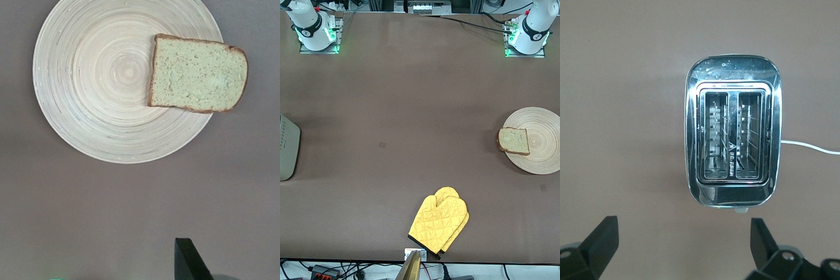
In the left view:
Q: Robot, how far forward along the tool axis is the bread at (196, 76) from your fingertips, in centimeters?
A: Around 33.2 cm to go.
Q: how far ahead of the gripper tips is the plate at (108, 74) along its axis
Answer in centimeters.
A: About 37.4 cm, forward only.
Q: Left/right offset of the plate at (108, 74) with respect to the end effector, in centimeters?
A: Close to 2.0 cm to the right.
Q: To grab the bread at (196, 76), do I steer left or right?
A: Confirmed: right.
